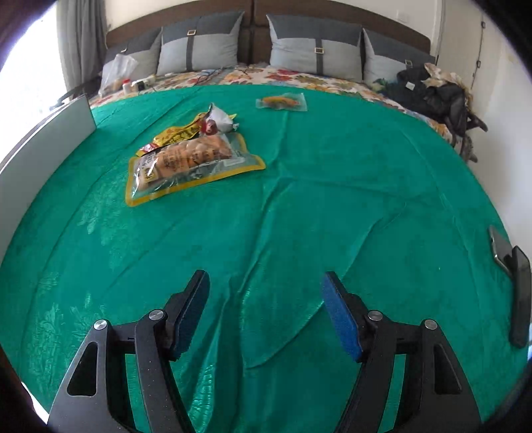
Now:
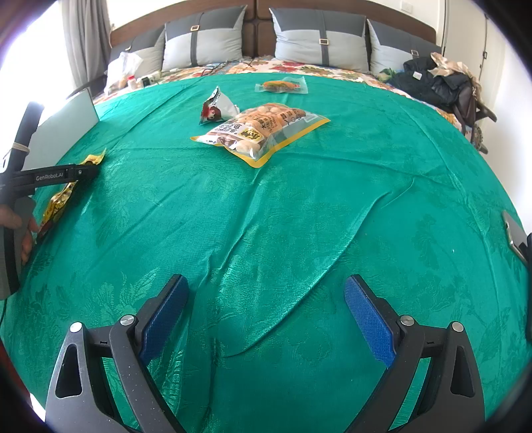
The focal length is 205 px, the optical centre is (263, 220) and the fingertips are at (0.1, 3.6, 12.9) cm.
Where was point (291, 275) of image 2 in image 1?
[302, 296]
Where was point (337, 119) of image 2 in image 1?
[336, 139]
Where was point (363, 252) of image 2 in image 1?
[361, 274]
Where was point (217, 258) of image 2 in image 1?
[236, 282]
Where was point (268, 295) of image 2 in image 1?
[284, 314]
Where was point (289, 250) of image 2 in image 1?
[298, 274]
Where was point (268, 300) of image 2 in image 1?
[284, 318]
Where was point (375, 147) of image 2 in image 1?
[371, 169]
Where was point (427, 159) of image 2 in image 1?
[419, 180]
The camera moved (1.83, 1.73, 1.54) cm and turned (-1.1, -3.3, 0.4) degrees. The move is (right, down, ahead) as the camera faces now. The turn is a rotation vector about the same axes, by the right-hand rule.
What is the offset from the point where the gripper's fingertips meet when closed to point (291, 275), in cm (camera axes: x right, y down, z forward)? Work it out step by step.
Match in image 1: (302, 296)
Lens distortion: too large to triangulate
Depth by eye ~ 11.9 cm
Right of the camera = (x - centre x) * depth / focal length = (291 - 263) * 11.9 / 205 = 1.6 cm
Down from the camera = (y - centre y) * depth / focal length = (275 - 220) * 11.9 / 205 = 3.2 cm
From the fingertips = (right, down, depth) - fingertips = (1.6, 3.2, 11.9) - (0.1, 3.6, 12.9) = (1.5, -0.4, -1.0) cm
Would closing now pinch that exact spot? yes
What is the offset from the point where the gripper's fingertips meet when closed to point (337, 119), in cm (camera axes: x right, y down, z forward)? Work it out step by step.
Match in image 1: (336, 139)
Lens distortion: too large to triangulate
Depth by eye ~ 24.8 cm
Right of the camera ~ 10.4 cm
Down from the camera ~ -14.2 cm
From the fingertips = (right, down, depth) - fingertips = (10.4, -14.2, 24.8) - (0.1, 3.6, 12.9) = (10.3, -17.8, 11.9) cm
Would closing now pinch that exact spot? no
